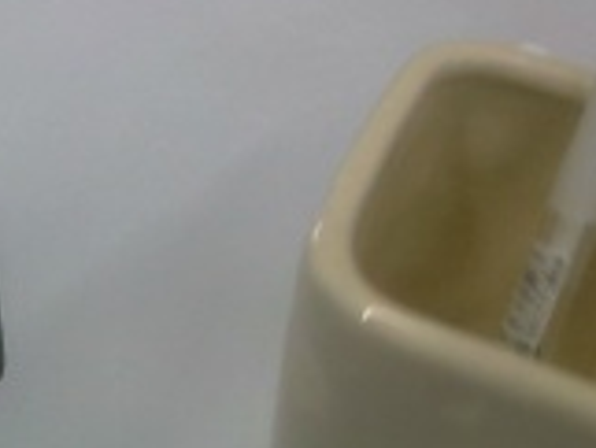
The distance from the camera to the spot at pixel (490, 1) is 375 millimetres.
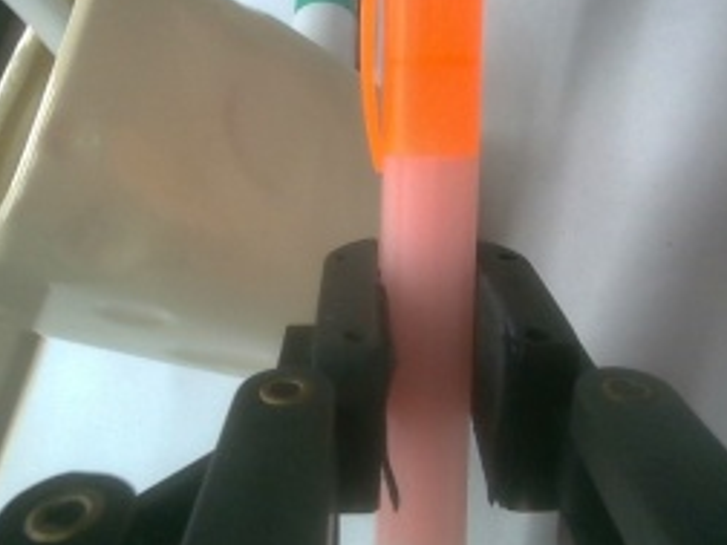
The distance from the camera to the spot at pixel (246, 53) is 141 millimetres.
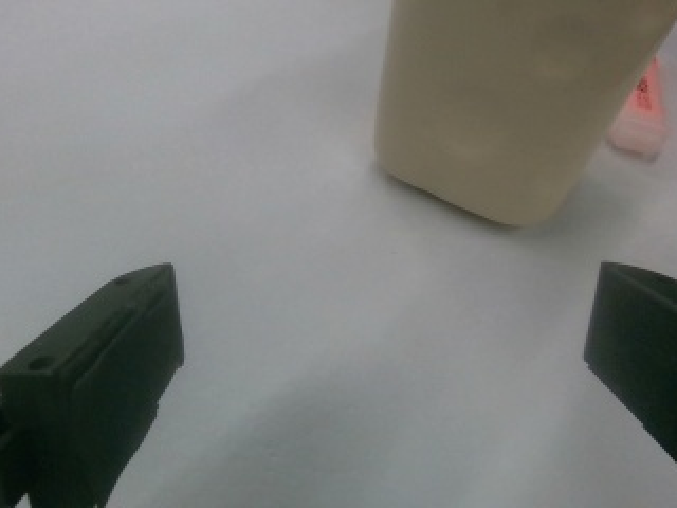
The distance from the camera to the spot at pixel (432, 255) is 178 millimetres.
